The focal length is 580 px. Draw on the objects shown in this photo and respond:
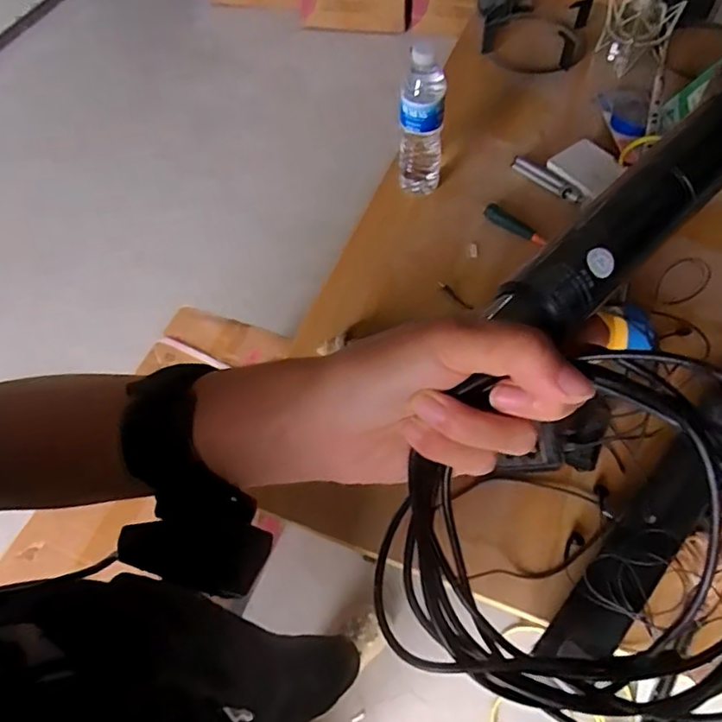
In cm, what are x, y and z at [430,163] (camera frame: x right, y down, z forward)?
(10.2, -28.9, 85.0)

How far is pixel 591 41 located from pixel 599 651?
101.5 cm

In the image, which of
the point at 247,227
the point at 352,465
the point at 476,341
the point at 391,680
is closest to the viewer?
the point at 476,341

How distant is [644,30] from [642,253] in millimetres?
966

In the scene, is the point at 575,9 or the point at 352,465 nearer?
the point at 352,465

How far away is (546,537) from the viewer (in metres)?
0.633

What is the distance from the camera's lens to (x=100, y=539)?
36.57 inches

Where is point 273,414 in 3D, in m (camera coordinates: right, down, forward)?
(-0.035, 0.022, 0.234)

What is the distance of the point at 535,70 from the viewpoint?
3.487 ft

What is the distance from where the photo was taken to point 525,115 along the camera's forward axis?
1.042 metres

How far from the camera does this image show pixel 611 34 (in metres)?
1.010

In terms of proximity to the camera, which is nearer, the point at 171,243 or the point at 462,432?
the point at 462,432

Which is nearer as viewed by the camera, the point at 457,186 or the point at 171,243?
the point at 457,186

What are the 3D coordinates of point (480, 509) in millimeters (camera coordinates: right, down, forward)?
(134, 167, 651)

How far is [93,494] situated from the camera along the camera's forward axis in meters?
0.284

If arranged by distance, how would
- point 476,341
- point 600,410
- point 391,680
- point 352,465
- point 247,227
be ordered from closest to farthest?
point 476,341 < point 352,465 < point 600,410 < point 391,680 < point 247,227

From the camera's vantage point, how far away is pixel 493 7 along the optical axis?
1.115 meters

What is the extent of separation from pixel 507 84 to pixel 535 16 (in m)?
0.182

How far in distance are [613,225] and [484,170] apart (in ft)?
2.378

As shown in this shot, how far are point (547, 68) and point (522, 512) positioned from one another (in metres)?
0.827

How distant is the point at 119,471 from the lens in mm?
262

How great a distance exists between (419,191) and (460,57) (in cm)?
37.3

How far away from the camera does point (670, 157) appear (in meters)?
0.253
